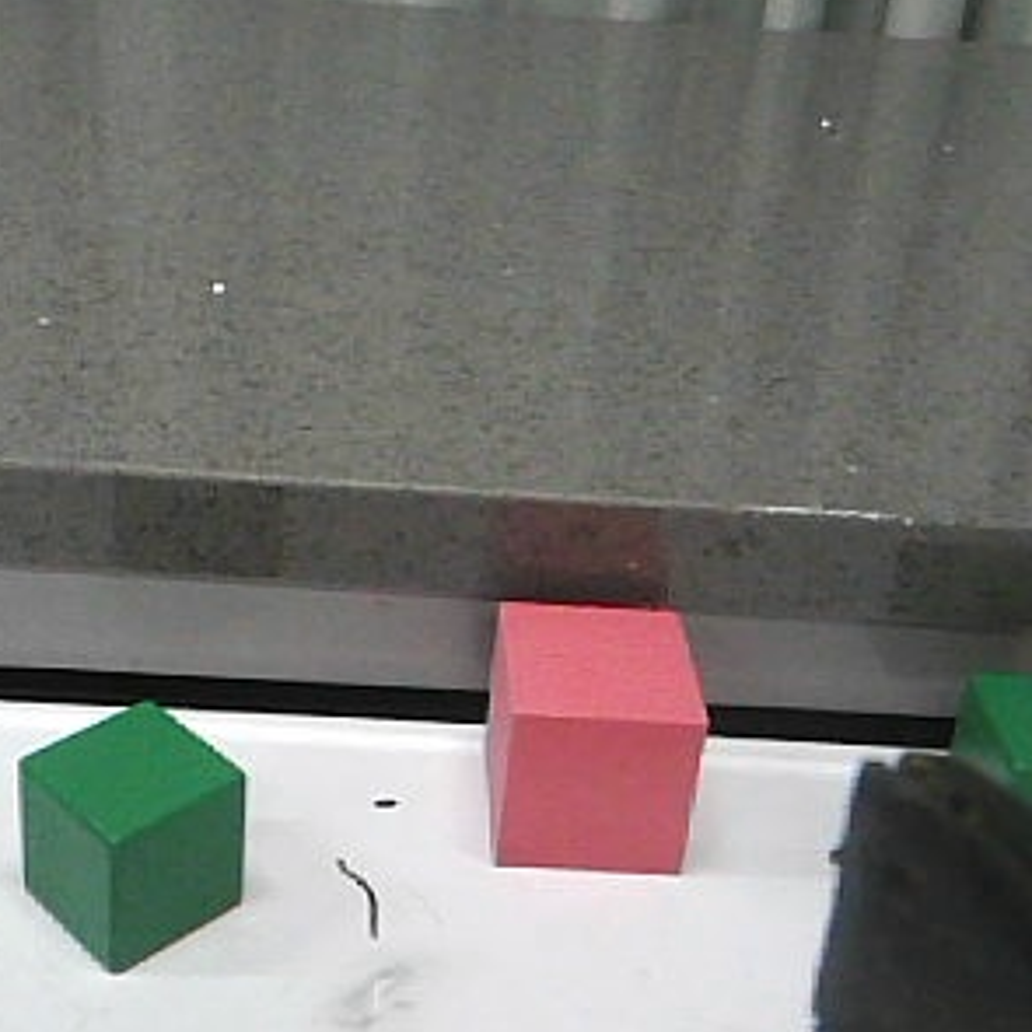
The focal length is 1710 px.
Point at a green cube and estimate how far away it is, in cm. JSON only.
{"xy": [131, 809], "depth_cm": 48.7}
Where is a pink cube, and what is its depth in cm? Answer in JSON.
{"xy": [596, 690], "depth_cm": 53.1}
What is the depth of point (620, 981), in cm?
50.9
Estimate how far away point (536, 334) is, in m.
0.678
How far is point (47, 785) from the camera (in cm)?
49.5
